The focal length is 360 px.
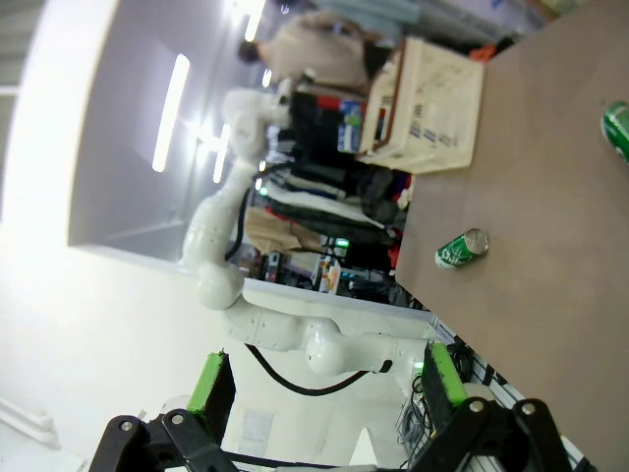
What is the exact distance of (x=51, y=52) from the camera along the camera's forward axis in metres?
1.40

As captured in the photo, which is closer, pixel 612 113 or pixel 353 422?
pixel 612 113

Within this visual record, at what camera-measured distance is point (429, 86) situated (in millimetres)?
680

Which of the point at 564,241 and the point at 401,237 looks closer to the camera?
the point at 564,241

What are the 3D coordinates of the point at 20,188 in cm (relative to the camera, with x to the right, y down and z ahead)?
(-166.4, -30.9, 148.0)

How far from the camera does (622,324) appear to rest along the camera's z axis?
277mm

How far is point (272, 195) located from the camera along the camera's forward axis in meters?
1.74

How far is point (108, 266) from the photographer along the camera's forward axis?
157.0cm

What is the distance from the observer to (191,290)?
1.61 metres

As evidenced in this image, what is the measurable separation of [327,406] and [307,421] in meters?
0.14

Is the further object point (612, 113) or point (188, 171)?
point (188, 171)

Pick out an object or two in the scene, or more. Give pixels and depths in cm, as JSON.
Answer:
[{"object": "basket", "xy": [428, 107], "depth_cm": 68.6}]

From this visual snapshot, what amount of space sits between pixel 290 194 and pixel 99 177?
1.15 meters

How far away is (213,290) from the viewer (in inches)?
32.12

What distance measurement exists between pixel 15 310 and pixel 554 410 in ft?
7.95

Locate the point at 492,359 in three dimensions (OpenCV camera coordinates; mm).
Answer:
(281, 187, 513)

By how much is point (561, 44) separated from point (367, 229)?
1.36m

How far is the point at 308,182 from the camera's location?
1806 mm
